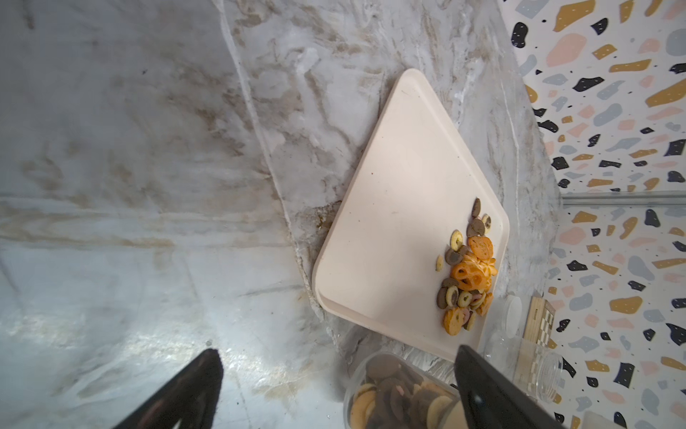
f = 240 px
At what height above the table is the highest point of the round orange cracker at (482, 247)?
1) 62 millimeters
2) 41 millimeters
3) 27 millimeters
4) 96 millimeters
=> 3)
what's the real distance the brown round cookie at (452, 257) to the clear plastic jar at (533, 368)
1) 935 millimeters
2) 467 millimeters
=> 2)
